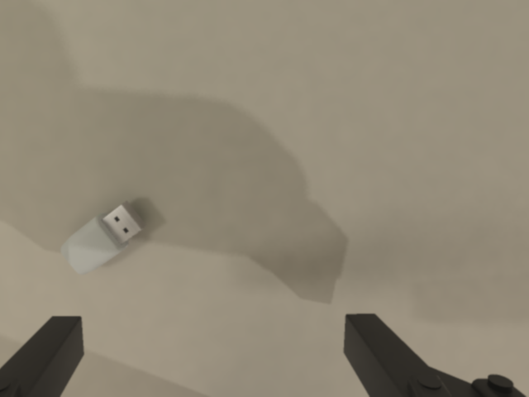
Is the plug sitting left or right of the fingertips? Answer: left
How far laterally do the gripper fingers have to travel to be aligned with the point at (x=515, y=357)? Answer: right: 99 mm
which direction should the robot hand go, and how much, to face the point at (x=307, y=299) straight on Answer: right: 34 mm, then up: 2 mm
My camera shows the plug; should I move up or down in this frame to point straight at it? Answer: up
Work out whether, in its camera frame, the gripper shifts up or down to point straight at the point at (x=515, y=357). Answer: down
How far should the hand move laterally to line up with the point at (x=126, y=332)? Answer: left: 38 mm
